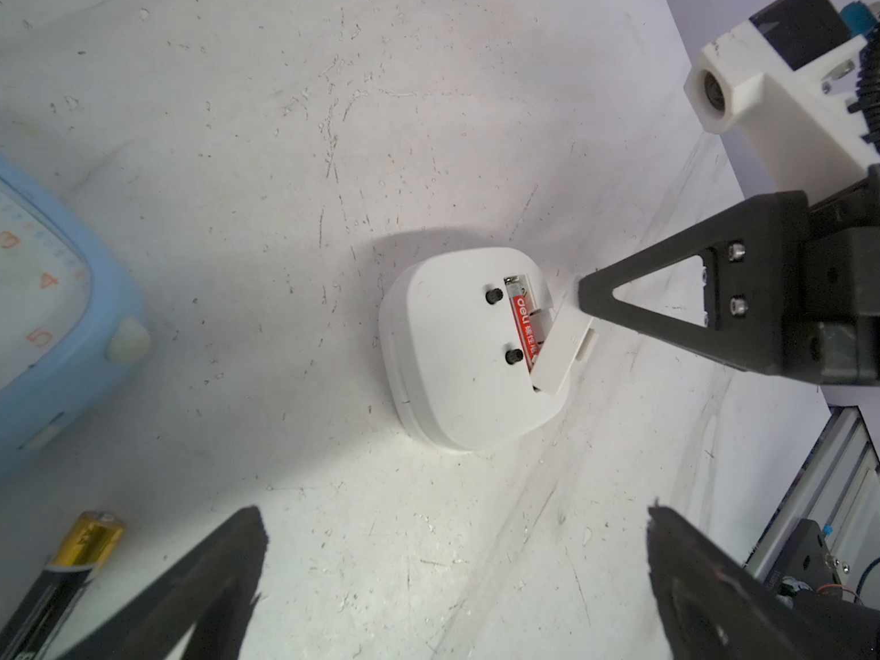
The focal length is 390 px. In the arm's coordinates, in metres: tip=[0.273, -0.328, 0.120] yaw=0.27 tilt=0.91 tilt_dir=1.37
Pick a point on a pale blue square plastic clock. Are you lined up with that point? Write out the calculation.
Pale blue square plastic clock: pixel (32, 309)
Where the gripper would land if lowered straight down: (351, 490)
Gap right in the picture ≈ -0.108 m
Gap up in the picture ≈ 0.055 m
Picture right, in the arm's axes = (cos(yaw), sin(yaw)) = (cos(0.27), sin(0.27)) = (0.964, 0.267)
Picture up, in the arm's axes = (-sin(yaw), cos(yaw)) = (-0.267, 0.964)
Move = gap right × picture right + gap up × picture up = -0.108 × (0.964, 0.267) + 0.055 × (-0.267, 0.964) = (-0.119, 0.024) m
Goal = tip + move = (0.273, -0.328) + (-0.119, 0.024) = (0.154, -0.304) m
Length of the move = √((-0.119)² + 0.024²) = 0.121 m
Lined up (within 0.02 m)? 0.121 ≥ 0.02, so no
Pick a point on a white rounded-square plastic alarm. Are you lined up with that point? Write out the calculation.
White rounded-square plastic alarm: pixel (469, 404)
Where the gripper would land if lowered straight down: (351, 490)
Gap right in the picture ≈ 0.040 m
Gap up in the picture ≈ 0.036 m
Picture right, in the arm's axes = (cos(yaw), sin(yaw)) = (cos(0.27), sin(0.27)) = (0.964, 0.267)
Picture up, in the arm's axes = (-sin(yaw), cos(yaw)) = (-0.267, 0.964)
Move = gap right × picture right + gap up × picture up = 0.040 × (0.964, 0.267) + 0.036 × (-0.267, 0.964) = (0.029, 0.045) m
Goal = tip + move = (0.273, -0.328) + (0.029, 0.045) = (0.302, -0.283) m
Length of the move = √(0.029² + 0.045²) = 0.054 m
Lined up (within 0.02 m)? 0.054 ≥ 0.02, so no
